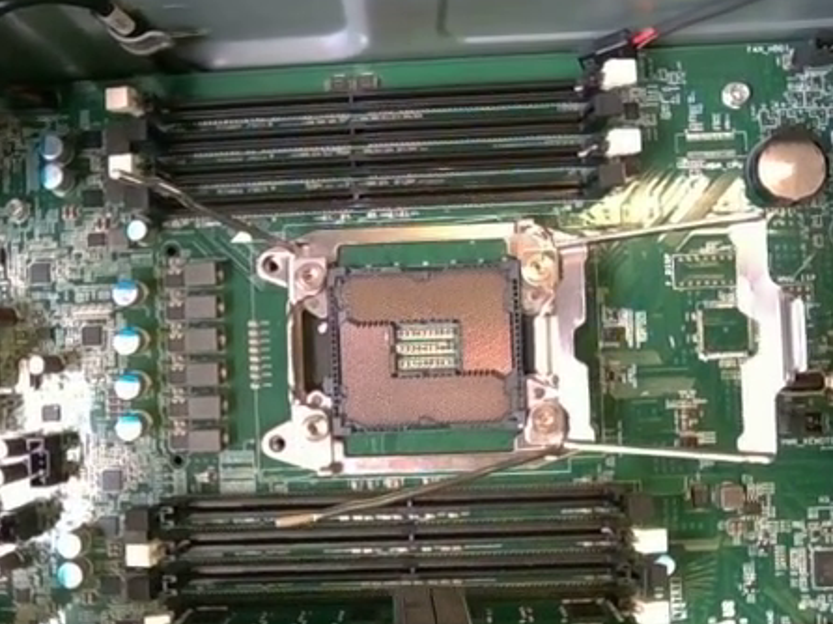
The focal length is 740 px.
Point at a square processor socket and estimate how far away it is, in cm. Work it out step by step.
Pixel: (424, 337)
Opposite edges: (331, 352), (521, 344)
Span in pixels = sqrt((521 - 331)^2 + (352 - 344)^2) = 190 px
True span: about 5.9 cm
Depth = focal length * true span / span in pixels = 740 * 5.9 / 190 = 23.0 cm
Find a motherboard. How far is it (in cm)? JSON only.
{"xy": [284, 294], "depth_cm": 23.3}
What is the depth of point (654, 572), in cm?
20.6
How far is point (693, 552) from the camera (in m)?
0.225
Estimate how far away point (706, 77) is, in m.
0.228
